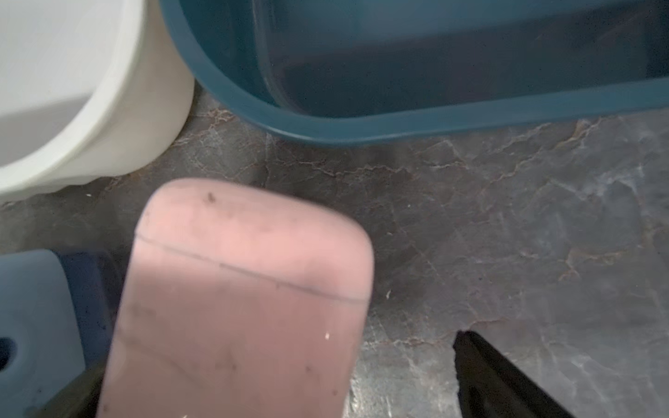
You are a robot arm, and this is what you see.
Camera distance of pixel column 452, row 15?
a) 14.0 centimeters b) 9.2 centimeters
a
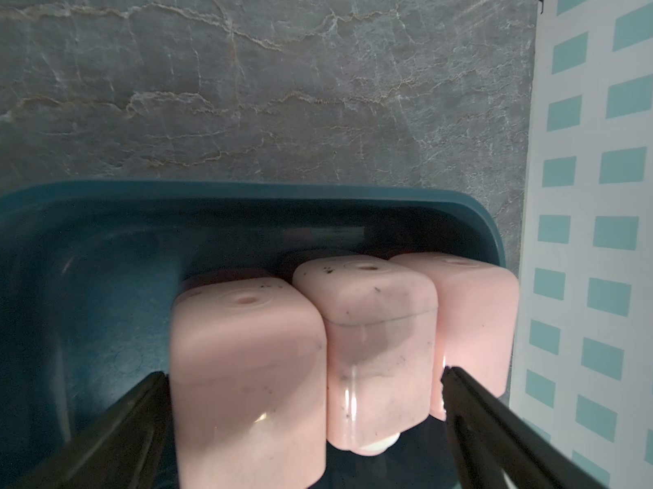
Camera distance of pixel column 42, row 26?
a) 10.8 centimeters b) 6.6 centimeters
a
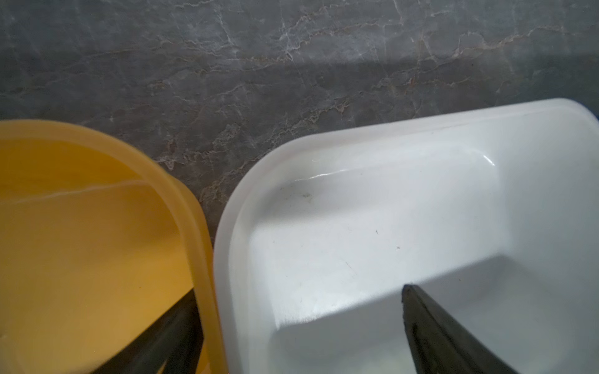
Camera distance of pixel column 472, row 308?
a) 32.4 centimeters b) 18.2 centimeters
b
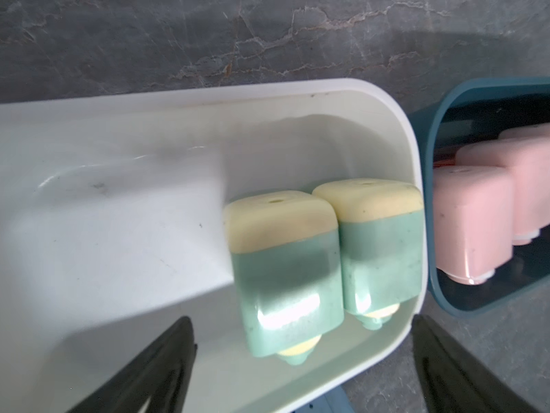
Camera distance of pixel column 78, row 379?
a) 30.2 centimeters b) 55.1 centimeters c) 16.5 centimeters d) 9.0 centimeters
c
